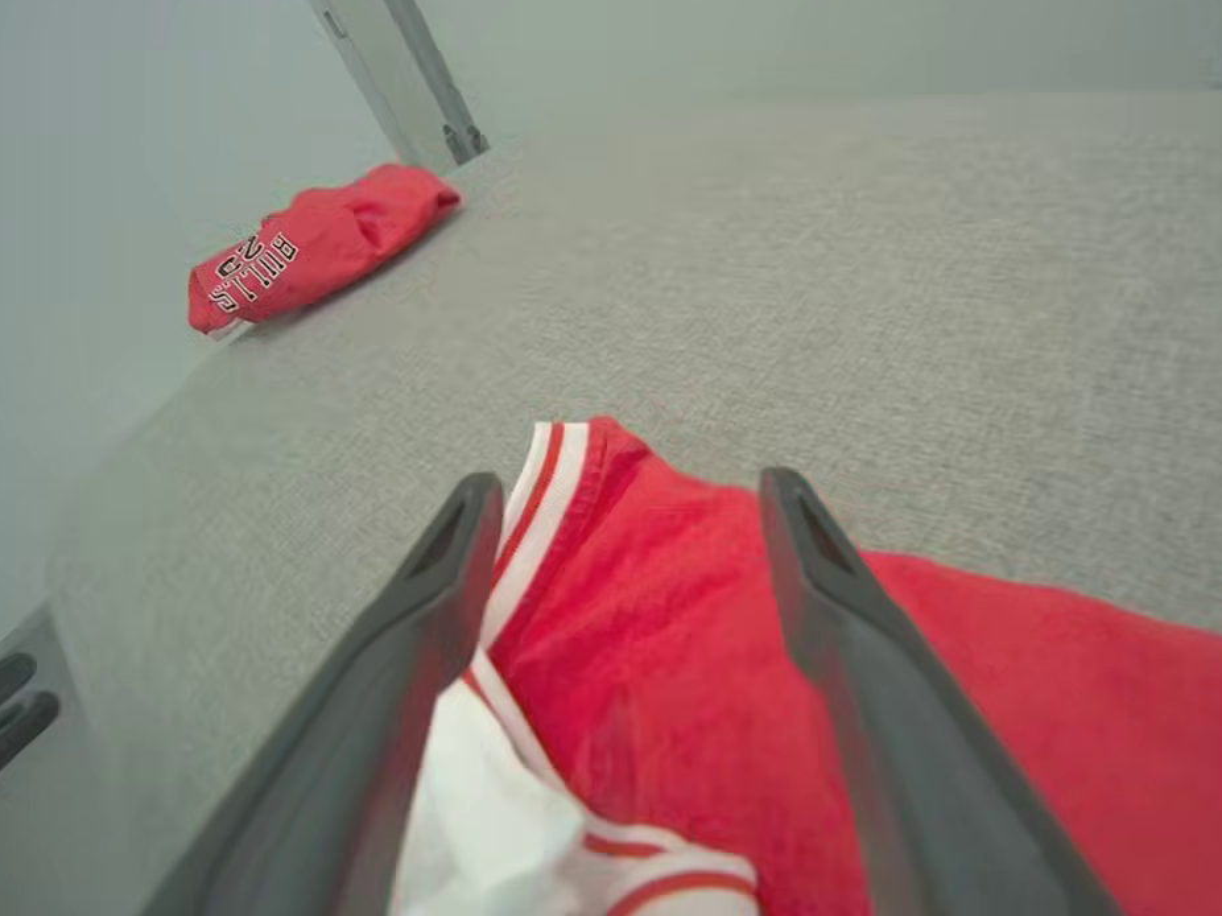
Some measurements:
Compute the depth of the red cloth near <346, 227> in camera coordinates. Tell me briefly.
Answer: 16.2 inches from the camera.
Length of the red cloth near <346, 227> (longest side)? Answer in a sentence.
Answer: My estimate is 7.7 inches.
